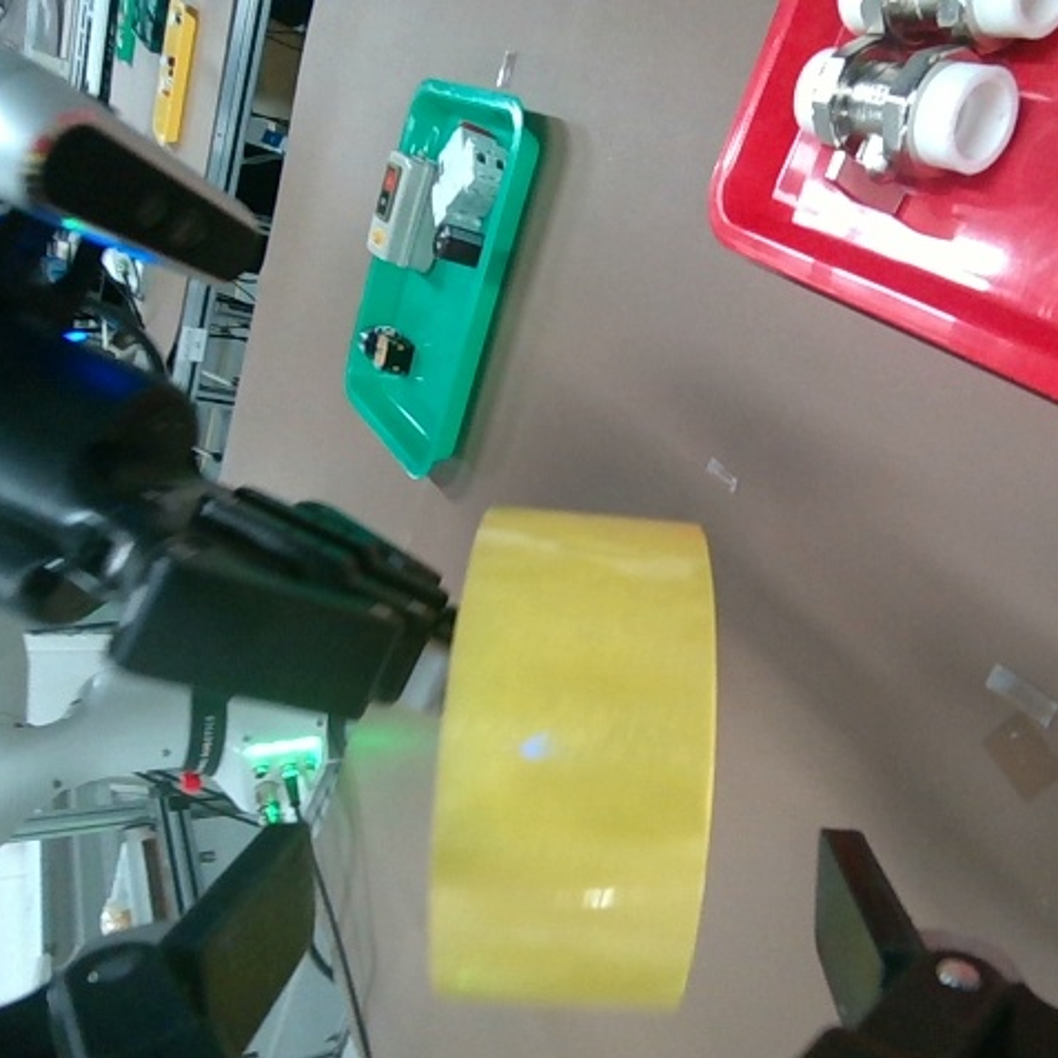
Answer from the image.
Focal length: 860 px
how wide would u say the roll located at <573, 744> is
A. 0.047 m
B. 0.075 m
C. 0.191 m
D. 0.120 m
A
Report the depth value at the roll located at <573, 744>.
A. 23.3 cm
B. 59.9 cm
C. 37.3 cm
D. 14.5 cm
D
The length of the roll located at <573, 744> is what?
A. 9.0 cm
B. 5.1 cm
A
